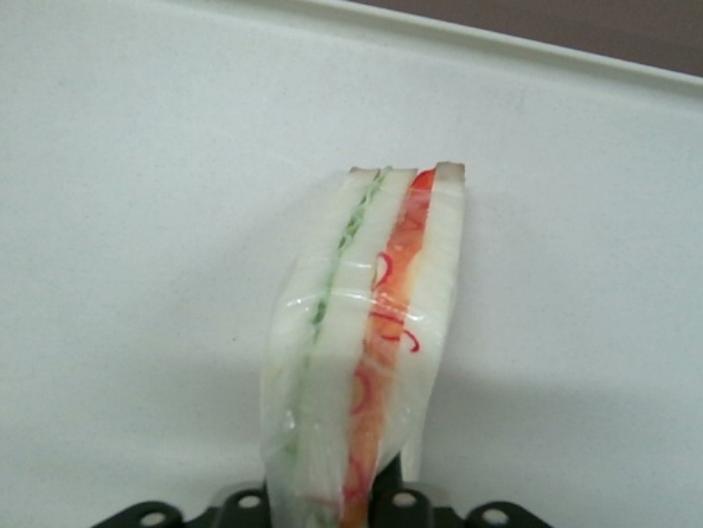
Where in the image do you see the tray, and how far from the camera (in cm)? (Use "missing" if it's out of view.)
(103, 223), 22.0 cm
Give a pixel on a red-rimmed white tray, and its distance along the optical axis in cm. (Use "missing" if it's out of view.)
missing
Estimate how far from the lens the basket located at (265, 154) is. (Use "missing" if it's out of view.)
missing
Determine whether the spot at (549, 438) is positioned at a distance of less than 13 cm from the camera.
No
